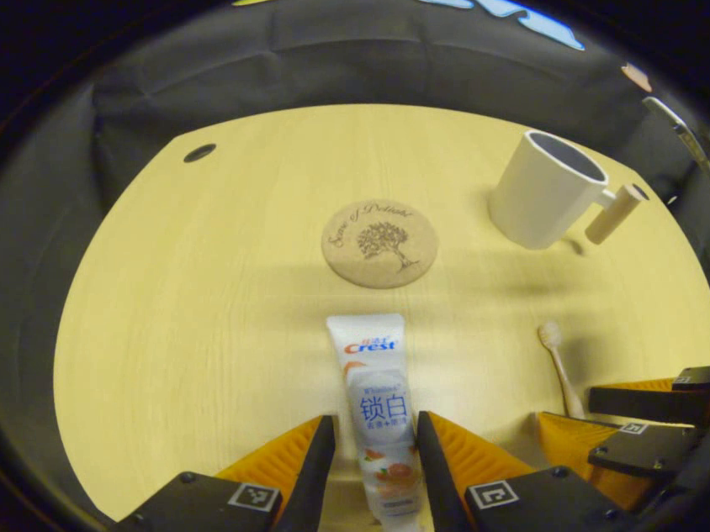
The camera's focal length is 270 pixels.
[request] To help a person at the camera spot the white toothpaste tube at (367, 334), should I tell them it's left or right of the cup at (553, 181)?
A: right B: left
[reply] B
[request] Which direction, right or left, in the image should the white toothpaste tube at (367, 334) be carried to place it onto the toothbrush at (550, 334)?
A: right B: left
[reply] A
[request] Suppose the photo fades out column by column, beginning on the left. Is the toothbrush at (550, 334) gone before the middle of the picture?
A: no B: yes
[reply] A
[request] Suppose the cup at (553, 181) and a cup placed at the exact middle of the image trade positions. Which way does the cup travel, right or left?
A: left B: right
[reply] B
